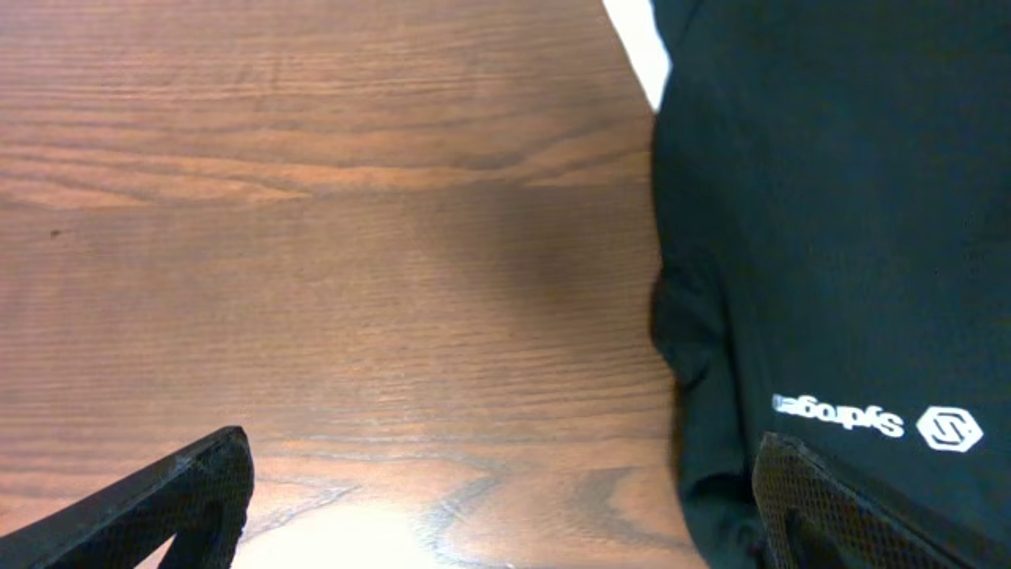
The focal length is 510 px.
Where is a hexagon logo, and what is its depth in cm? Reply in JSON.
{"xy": [950, 429], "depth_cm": 27.5}
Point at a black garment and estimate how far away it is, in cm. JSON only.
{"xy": [833, 155], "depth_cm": 31.8}
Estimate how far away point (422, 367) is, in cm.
30.7
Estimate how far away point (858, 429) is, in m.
0.28
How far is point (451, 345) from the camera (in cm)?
31.1
